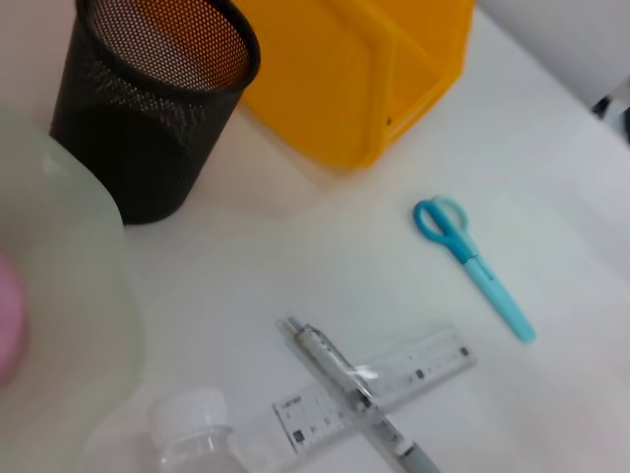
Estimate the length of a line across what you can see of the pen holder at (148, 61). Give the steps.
Physical size ≈ 7.6 cm
Opposite edges: (60, 88), (225, 122)
Size in pixels = √((225 − 60)² + (122 − 88)²) = 168 px
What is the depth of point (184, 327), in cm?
31.1
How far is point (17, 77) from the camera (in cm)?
34.3
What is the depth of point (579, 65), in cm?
72.1
